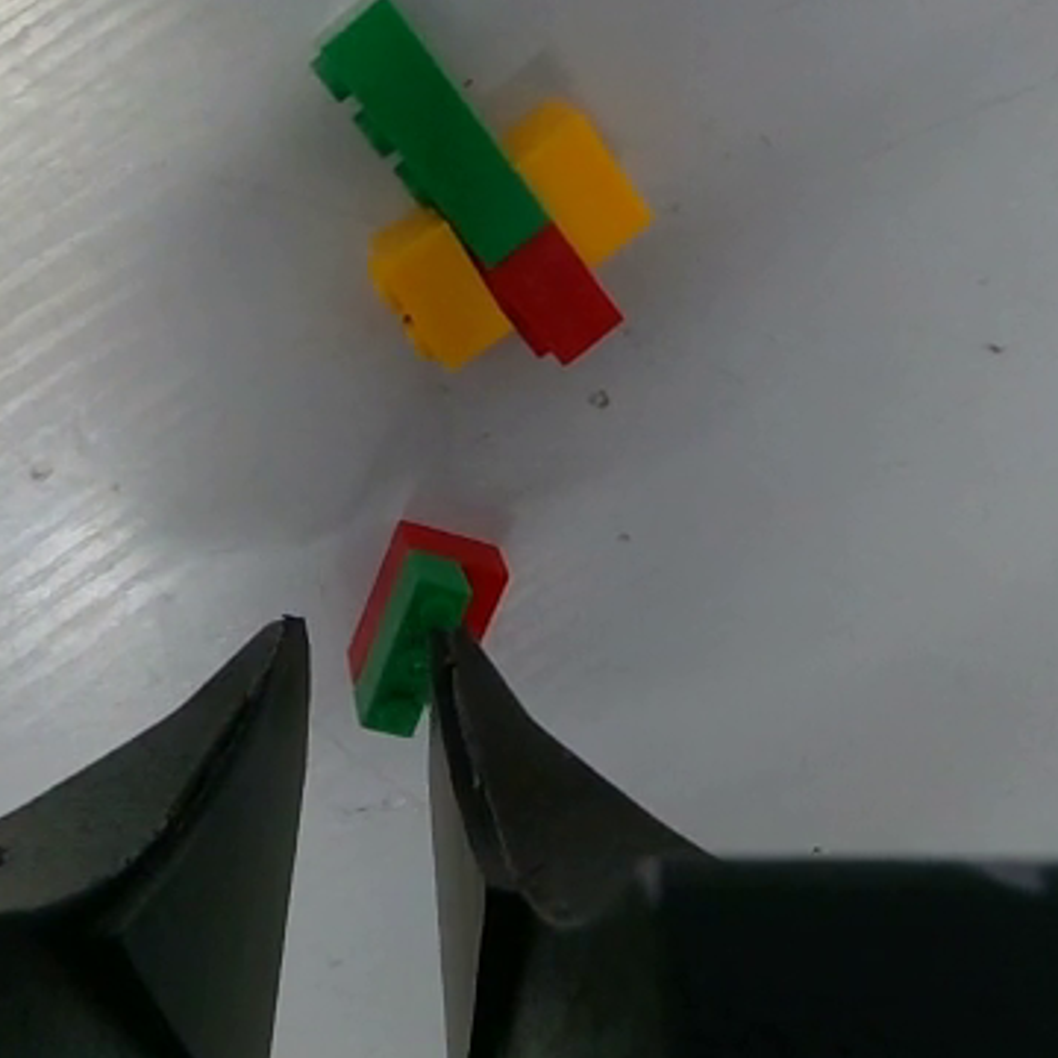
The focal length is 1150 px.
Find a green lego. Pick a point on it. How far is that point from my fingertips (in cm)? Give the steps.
Where the fingertips would meet: at (364, 647), depth: about 14.9 cm
Green lego: at (418, 121), depth: about 12.9 cm
Forward = object depth - fingertip depth = 12.9 - 14.9 = -2.0 cm
Right of the fingertips: about 0.7 cm
Down from the fingertips: about -6.1 cm
Straight-line distance = sqrt(forward^2 + right^2 + down^2) = sqrt((-2.0)^2 + 0.7^2 + (-6.1)^2) = 6.5 cm
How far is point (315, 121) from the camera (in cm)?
14.2
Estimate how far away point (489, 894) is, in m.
0.066
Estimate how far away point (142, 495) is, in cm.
16.0
